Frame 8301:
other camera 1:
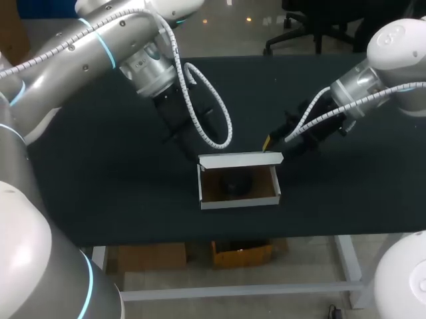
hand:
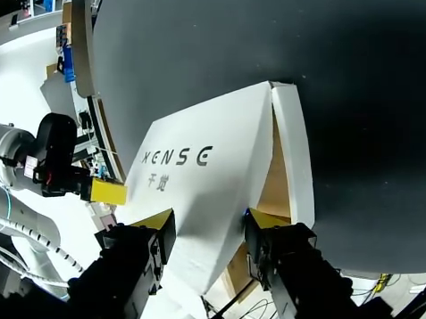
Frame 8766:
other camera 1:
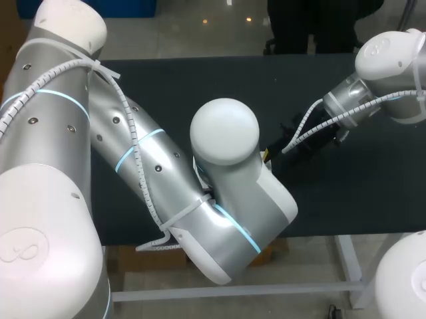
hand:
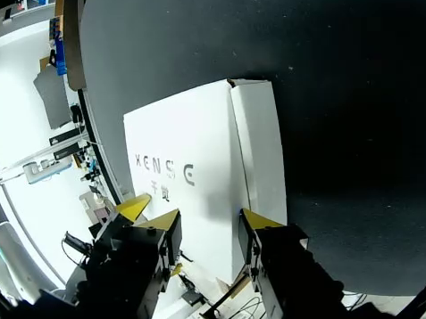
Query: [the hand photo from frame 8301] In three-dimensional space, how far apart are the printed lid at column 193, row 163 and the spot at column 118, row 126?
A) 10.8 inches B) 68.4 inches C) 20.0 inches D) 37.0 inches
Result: C)
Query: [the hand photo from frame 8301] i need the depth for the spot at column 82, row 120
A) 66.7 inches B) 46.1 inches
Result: B)
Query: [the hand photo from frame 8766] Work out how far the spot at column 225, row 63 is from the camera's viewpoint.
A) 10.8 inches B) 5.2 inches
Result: B)
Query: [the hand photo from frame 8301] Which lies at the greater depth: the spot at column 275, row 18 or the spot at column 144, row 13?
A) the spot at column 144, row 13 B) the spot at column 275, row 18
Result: A)
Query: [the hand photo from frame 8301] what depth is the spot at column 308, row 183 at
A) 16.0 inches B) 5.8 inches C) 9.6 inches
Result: B)
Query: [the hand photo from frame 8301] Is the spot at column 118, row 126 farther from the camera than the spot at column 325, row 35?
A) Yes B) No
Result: A)
